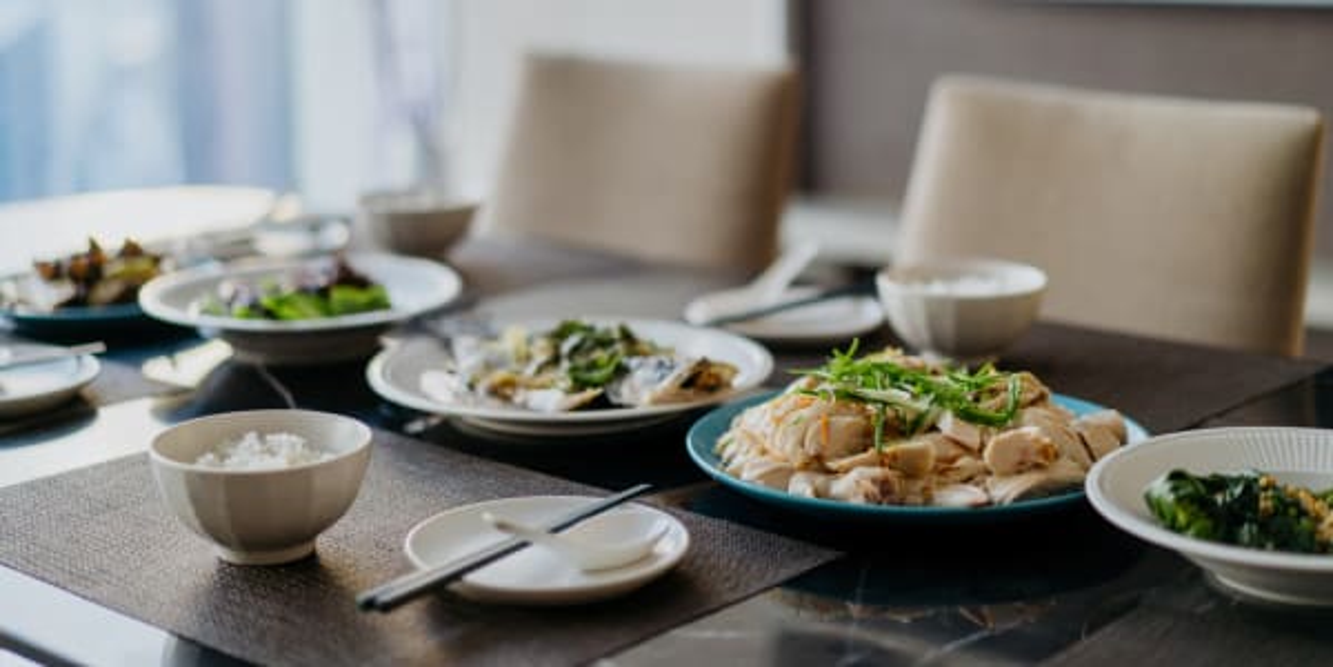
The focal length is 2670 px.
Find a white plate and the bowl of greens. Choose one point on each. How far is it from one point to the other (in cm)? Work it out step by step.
White plate: at (683, 339), depth ≈ 182.1 cm
Bowl of greens: at (303, 303), depth ≈ 188.5 cm
Offset across the image ≈ 26.9 cm
Depth offset = 188.5 - 182.1 = 6.4 cm
Distance = √(offset across the image² + depth offset²) = √(26.9² + 6.4²) = 27.7 cm
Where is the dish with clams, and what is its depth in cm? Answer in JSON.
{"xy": [572, 370], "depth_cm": 168.9}
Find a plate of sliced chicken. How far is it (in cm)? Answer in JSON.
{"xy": [909, 441], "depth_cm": 146.4}
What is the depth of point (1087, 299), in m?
2.201
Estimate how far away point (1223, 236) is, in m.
2.113
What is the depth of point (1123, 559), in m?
1.428
